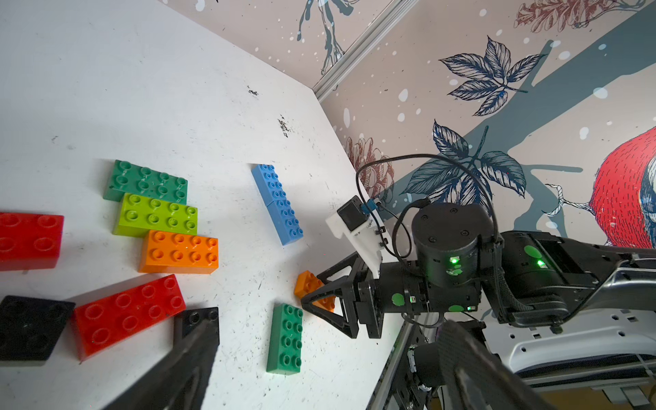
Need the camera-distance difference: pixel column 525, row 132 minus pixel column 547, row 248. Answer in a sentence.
The offset in depth of pixel column 525, row 132 relative to pixel column 547, row 248 is 30.5 centimeters.
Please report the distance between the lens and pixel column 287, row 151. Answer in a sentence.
The distance between the lens and pixel column 287, row 151 is 49.2 centimeters.
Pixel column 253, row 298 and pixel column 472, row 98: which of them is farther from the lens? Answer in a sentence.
Measured from the camera, the farther of pixel column 253, row 298 and pixel column 472, row 98 is pixel column 472, row 98.
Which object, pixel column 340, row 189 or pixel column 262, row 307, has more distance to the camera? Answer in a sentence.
Of pixel column 340, row 189 and pixel column 262, row 307, the more distant from the viewpoint is pixel column 340, row 189.
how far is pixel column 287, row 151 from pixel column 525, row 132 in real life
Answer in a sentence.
Taking depth into account, pixel column 525, row 132 and pixel column 287, row 151 are 56.7 centimeters apart.
